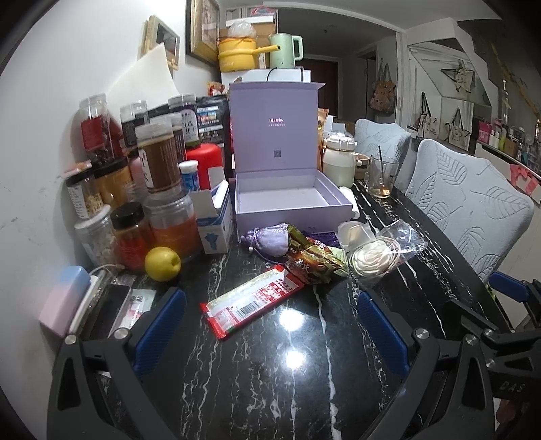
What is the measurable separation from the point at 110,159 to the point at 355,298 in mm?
473

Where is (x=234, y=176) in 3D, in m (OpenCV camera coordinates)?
(-0.097, -0.145, 0.554)

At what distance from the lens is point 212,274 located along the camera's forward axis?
1.014 feet

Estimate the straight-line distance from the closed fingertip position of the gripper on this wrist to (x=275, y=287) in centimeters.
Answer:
15.1

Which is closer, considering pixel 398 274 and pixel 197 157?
pixel 398 274

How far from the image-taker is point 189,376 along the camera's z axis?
17.4 cm

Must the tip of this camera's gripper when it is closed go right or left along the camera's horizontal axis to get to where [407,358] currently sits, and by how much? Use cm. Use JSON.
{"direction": "right", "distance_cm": 5.2}

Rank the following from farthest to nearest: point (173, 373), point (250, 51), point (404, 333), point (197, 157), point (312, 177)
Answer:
point (250, 51), point (312, 177), point (197, 157), point (173, 373), point (404, 333)

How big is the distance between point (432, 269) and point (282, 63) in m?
1.194

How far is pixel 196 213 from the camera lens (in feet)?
1.001

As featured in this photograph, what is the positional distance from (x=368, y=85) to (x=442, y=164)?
9.593 ft

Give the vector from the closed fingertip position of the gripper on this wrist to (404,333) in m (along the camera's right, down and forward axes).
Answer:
(0.055, 0.008, -0.067)

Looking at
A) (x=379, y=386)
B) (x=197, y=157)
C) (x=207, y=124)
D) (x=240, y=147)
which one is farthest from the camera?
(x=240, y=147)

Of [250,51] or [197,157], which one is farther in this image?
[250,51]

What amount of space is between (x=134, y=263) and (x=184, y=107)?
0.298 m

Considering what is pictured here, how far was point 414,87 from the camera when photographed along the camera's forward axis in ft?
4.362

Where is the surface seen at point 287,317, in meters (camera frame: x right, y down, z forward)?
(0.023, 0.111, 0.245)

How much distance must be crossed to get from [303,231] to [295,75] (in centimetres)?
102.3

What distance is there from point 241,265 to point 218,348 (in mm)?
144

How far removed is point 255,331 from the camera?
0.229 meters

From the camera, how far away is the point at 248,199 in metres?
0.512

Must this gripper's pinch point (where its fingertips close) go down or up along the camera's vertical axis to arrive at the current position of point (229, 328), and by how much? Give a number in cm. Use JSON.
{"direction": "down", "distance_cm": 8.3}

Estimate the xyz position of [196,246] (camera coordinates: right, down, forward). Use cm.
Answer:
(-12.3, 2.9, 33.4)

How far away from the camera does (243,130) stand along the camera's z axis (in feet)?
1.557

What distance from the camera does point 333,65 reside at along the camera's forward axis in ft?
9.374

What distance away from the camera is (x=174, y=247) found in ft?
1.003

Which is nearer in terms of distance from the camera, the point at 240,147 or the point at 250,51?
the point at 240,147
